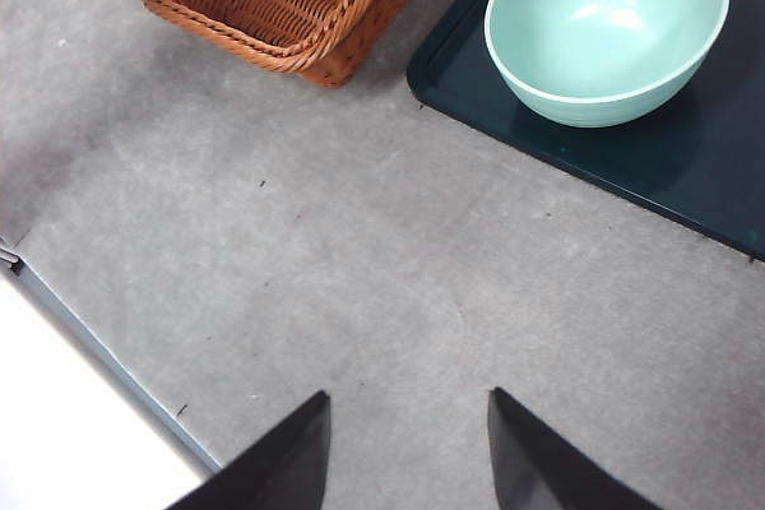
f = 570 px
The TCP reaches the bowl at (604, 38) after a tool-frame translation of 4.7 inches right, 3.0 inches up and 10.7 inches forward.
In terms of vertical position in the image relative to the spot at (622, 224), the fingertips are further down.
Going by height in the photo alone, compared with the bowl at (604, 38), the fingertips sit lower.
